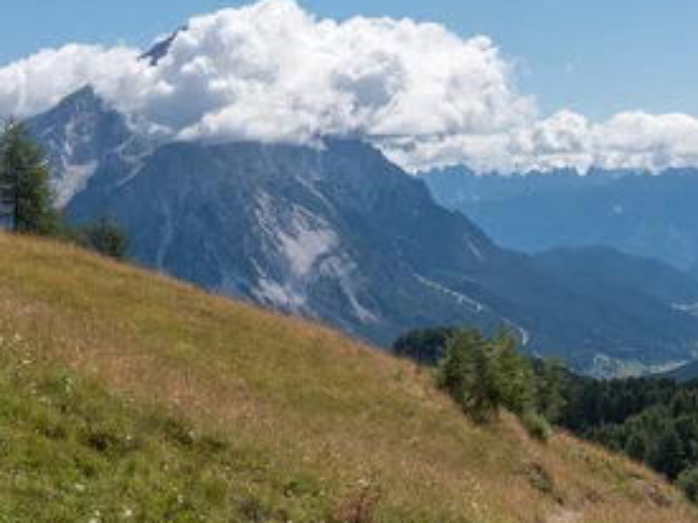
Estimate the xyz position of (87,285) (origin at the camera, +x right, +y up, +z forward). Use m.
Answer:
(-9.25, -0.93, 33.36)

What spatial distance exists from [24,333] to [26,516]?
794 cm

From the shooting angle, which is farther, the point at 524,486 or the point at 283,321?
the point at 283,321

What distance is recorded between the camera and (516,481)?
2925 centimetres

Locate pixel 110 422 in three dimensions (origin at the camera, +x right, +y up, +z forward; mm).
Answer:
(-3896, -2661, 15131)

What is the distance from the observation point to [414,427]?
31986mm

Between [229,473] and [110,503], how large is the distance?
10.6ft

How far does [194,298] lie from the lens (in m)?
38.1

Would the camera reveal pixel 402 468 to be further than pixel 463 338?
No

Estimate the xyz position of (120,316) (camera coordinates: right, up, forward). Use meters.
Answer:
(-7.46, -1.85, 30.63)

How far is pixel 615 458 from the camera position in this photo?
44474mm

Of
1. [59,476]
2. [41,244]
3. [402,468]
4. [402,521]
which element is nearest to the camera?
[59,476]

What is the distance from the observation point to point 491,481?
26.0 metres

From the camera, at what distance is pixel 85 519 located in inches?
465

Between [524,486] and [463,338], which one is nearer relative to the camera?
[524,486]

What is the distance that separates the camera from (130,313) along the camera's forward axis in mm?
31699

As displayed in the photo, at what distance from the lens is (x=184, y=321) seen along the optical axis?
33542 millimetres

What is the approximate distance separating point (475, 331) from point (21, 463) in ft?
99.7

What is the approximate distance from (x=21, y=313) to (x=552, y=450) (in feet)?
84.4

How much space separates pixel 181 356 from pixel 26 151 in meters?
54.1

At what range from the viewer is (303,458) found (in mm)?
17706

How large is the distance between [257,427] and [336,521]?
425 centimetres

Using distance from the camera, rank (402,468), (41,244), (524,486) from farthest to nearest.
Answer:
(41,244)
(524,486)
(402,468)
